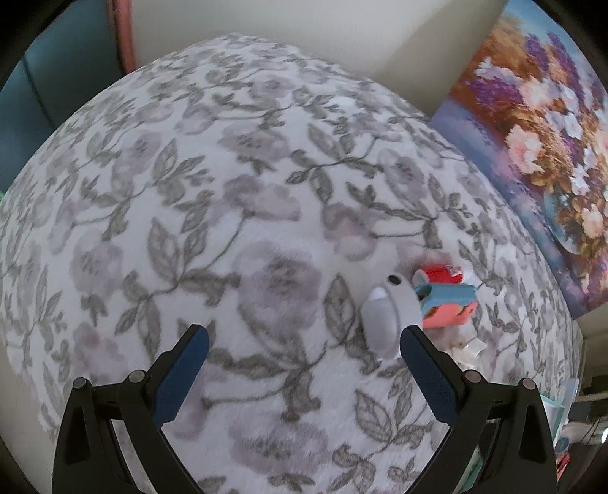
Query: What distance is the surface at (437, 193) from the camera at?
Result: 23.5cm
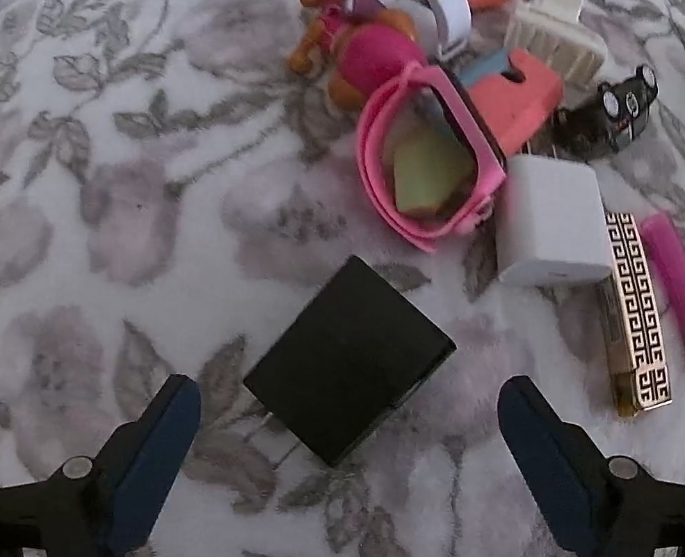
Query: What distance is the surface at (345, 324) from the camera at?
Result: 12.1cm
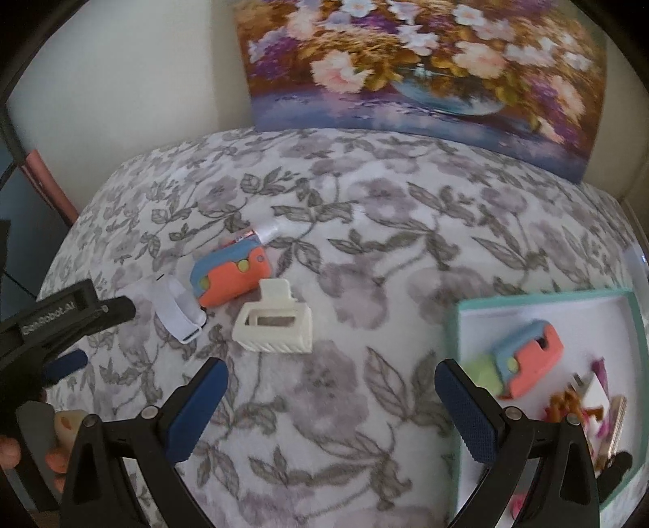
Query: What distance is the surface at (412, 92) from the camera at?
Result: 25.6cm
